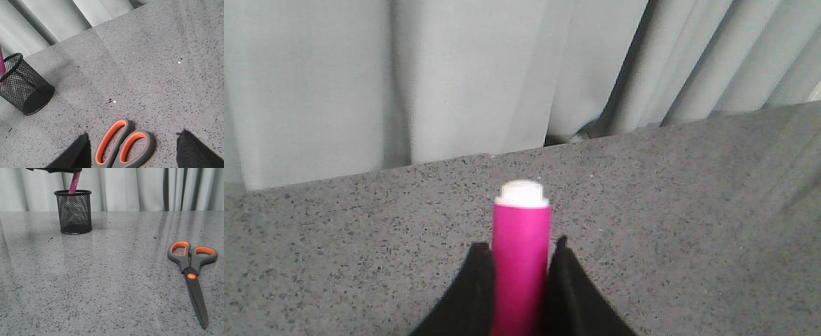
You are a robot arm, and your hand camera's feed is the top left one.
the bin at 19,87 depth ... 43 centimetres
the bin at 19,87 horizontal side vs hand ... Left
